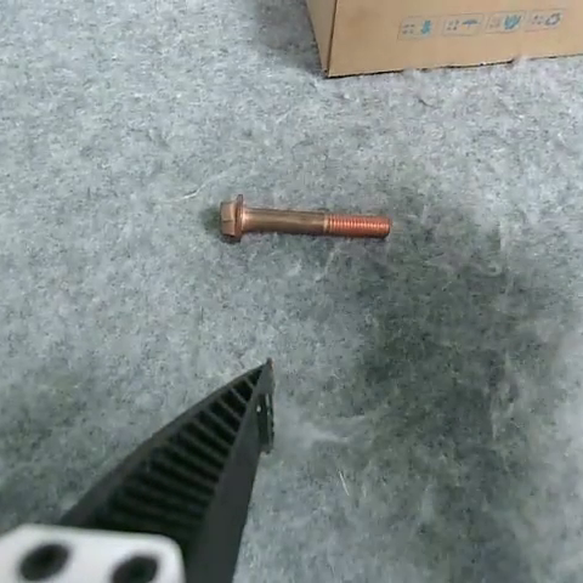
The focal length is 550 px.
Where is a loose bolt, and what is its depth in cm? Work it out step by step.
Position in the image: (305, 222)
Endpoints: (220, 216), (377, 215)
Size in the image = √((377 − 220)² + (216 − 215)²) = 157 px
Actual size ≈ 6.9 cm
Depth = focal length × actual size / size in the image = 550 × 6.9 / 157 = 24.2 cm
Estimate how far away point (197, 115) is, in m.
0.275
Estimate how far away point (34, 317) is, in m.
0.226
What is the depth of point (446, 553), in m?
0.194
